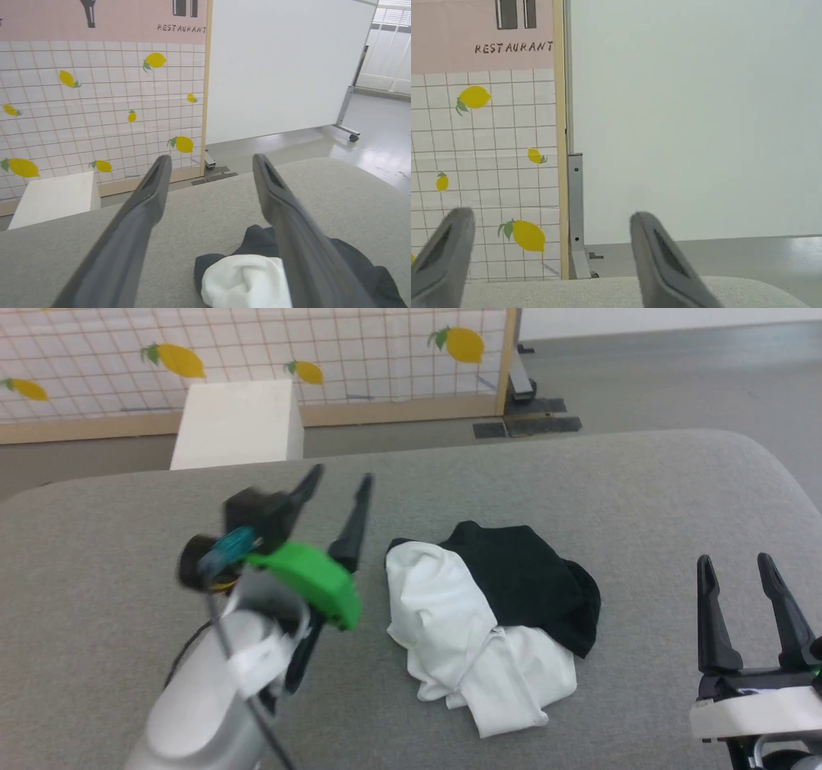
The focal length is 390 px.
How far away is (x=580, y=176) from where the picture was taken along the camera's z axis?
1105 mm

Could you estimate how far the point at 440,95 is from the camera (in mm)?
840

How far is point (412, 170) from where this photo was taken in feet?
2.845

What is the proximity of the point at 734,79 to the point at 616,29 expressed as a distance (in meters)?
0.342

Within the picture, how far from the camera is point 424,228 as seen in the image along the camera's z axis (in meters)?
0.906

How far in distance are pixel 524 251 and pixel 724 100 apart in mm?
668

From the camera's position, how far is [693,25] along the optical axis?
1078mm

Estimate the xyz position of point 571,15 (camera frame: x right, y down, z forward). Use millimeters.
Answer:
(-118, -353, 1017)

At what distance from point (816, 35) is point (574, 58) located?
62.4cm

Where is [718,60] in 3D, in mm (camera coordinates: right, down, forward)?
(257, -244, 1110)

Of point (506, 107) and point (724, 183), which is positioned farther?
point (724, 183)

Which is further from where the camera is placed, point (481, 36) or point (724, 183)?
point (724, 183)

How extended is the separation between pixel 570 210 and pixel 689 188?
348mm

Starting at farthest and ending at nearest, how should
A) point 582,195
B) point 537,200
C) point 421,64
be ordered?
point 582,195 → point 537,200 → point 421,64

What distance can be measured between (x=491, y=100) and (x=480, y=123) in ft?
0.195

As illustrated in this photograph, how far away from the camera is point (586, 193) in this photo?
3.728ft

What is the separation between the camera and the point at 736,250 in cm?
128.5

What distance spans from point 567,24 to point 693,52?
33.7cm

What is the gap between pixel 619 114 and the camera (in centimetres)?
109.9

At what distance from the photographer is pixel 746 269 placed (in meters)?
1.221

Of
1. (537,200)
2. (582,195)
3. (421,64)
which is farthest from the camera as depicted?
(582,195)

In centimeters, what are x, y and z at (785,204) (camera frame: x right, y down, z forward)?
(48.1, 15.0, 124.2)
